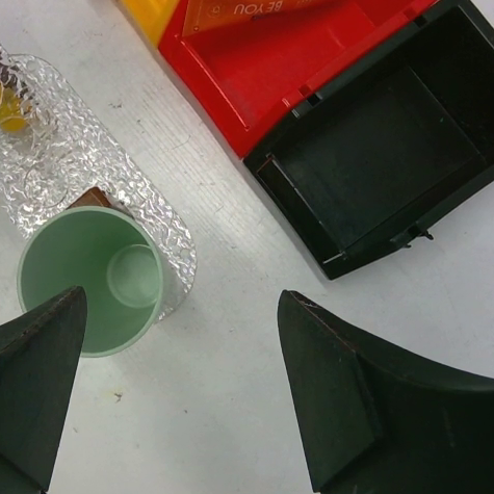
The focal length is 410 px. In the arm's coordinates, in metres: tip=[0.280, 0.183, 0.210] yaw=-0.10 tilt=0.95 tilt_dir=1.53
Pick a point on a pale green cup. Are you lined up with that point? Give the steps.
Pale green cup: at (94, 249)
Where the gripper would land if it went straight down: (205, 287)
Error right in the image ≈ -0.083 m
Error up in the image ≈ 0.030 m
Image right, in the arm's axes = (cos(yaw), sin(yaw)) = (cos(-0.10), sin(-0.10)) = (0.995, -0.100)
Image up, in the arm's axes = (-sin(yaw), cos(yaw)) = (0.100, 0.995)
Move = error right × image right + error up × image up = -0.083 × (0.995, -0.100) + 0.030 × (0.100, 0.995) = (-0.080, 0.038) m
New position = tip + move = (0.280, 0.183) + (-0.080, 0.038) = (0.200, 0.221) m
Distance to move = √((-0.080)² + 0.038²) = 0.089 m
Lined up (within 0.02 m)? 0.089 ≥ 0.02, so no
